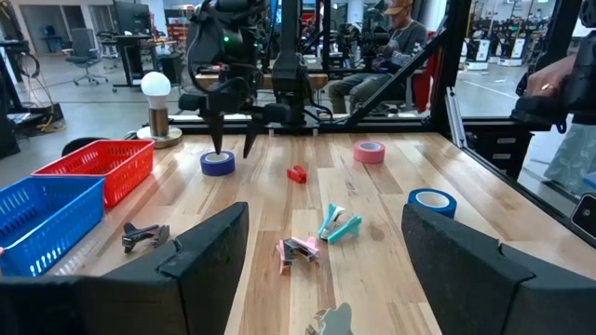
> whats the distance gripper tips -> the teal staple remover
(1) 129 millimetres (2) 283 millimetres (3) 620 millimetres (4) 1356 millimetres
2
